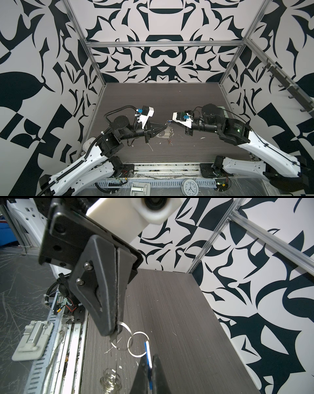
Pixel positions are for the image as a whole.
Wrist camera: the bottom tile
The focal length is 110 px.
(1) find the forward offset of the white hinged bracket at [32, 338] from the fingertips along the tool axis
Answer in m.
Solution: 0.185
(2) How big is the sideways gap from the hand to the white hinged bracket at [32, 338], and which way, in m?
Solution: 0.352 left
